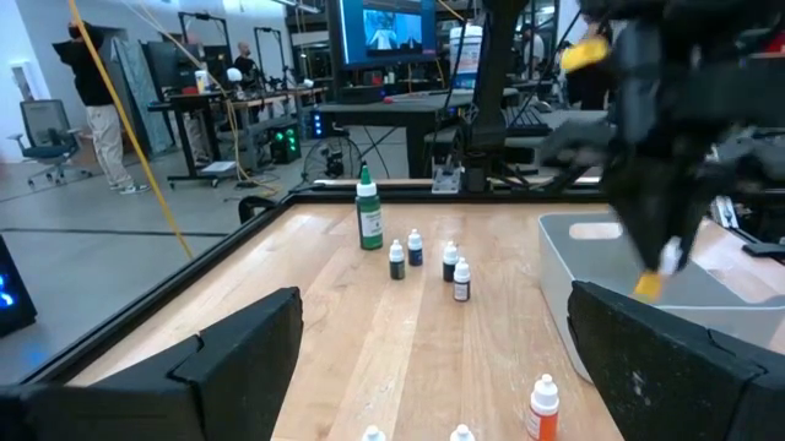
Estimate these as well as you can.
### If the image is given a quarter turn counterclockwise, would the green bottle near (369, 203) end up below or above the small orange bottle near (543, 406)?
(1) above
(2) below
2

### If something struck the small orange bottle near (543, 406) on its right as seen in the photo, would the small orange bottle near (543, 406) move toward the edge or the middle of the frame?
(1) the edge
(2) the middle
2

